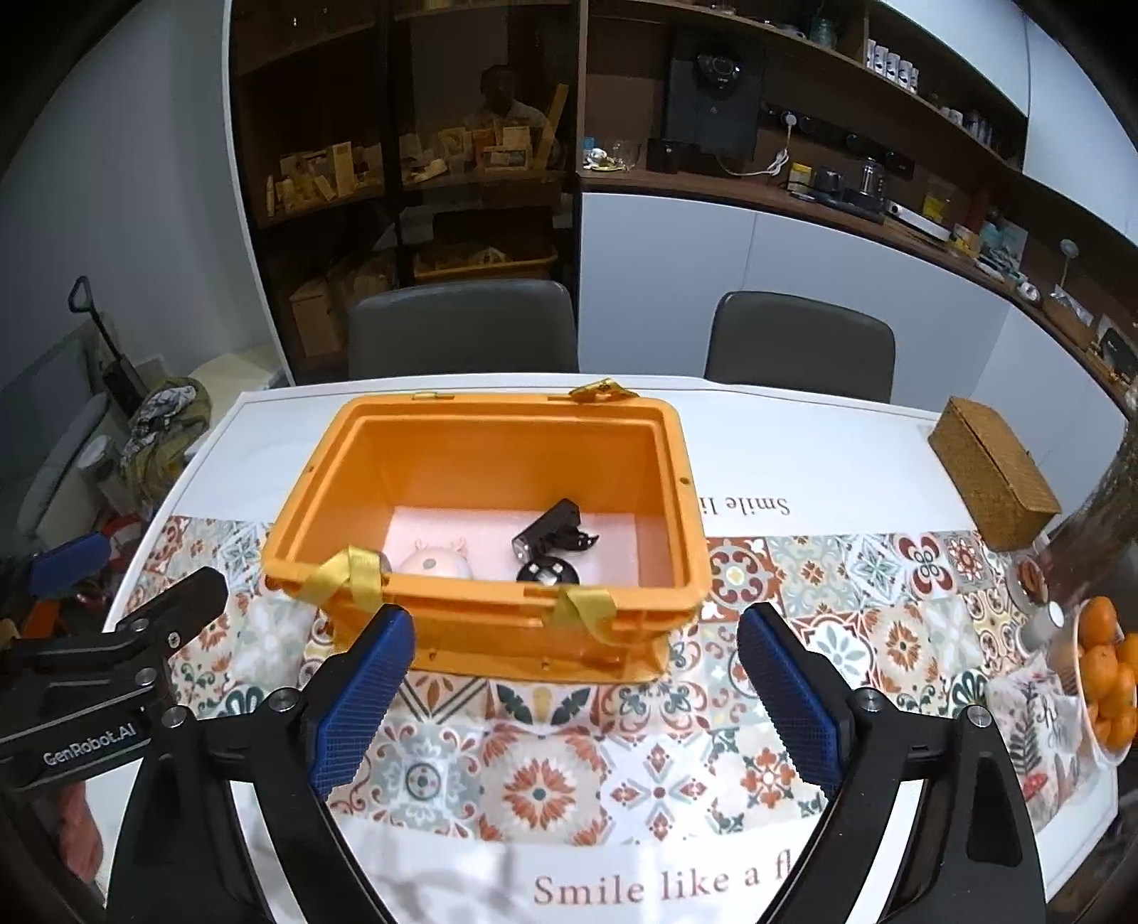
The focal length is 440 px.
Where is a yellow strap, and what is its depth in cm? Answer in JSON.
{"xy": [353, 569], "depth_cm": 23.3}
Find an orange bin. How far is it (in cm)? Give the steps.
Position in the image: (484, 460)
Edge pixels: (484, 393), (488, 675)
Apparent size = √((488 − 484)² + (675 − 393)²) = 282 px
Real size ≈ 23.4 cm
Distance = focal length × real size ÷ apparent size = 440 × 23.4 ÷ 282 = 36.5 cm
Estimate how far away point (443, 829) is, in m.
0.249
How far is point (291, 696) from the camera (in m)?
0.072
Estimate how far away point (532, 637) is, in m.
0.296
